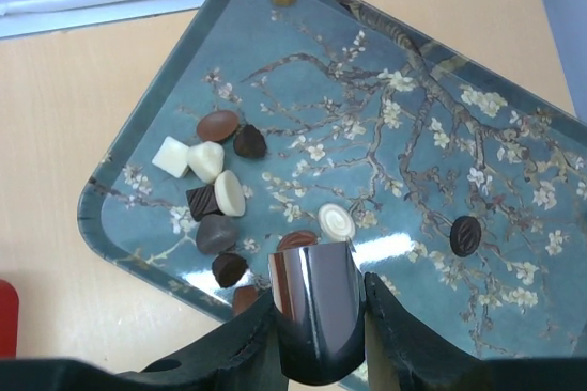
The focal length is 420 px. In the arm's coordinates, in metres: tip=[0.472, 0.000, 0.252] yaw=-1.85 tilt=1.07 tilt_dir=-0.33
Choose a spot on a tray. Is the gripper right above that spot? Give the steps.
Tray: at (383, 125)
Where the gripper would land: (329, 284)
Offset right in the picture ~ 0.058 m
Offset up in the picture ~ 0.157 m
Picture right, in the arm's axes = (cos(yaw), sin(yaw)) = (cos(-1.85), sin(-1.85)) = (-0.276, -0.961)
Picture up, in the arm's axes = (-sin(yaw), cos(yaw)) = (0.961, -0.276)
Move = offset right * picture right + offset up * picture up = 0.058 * (-0.276, -0.961) + 0.157 * (0.961, -0.276) = (0.135, -0.099) m
Target = tip + move = (0.472, 0.000) + (0.135, -0.099) = (0.607, -0.099) m
Distance to move = sqrt(0.135**2 + (-0.099)**2) = 0.167 m
Lined up (within 0.02 m)? 0.167 >= 0.02, so no
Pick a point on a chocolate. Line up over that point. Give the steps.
Chocolate: at (466, 232)
Where the gripper would land: (329, 284)
Offset right in the picture ~ 0.125 m
Offset up in the picture ~ 0.057 m
Picture right, in the arm's axes = (cos(yaw), sin(yaw)) = (cos(-1.85), sin(-1.85)) = (-0.276, -0.961)
Picture up, in the arm's axes = (-sin(yaw), cos(yaw)) = (0.961, -0.276)
Move = offset right * picture right + offset up * picture up = 0.125 * (-0.276, -0.961) + 0.057 * (0.961, -0.276) = (0.020, -0.136) m
Target = tip + move = (0.472, 0.000) + (0.020, -0.136) = (0.492, -0.136) m
Distance to move = sqrt(0.020**2 + (-0.136)**2) = 0.137 m
Lined up before moving (within 0.02 m)? 0.137 >= 0.02, so no
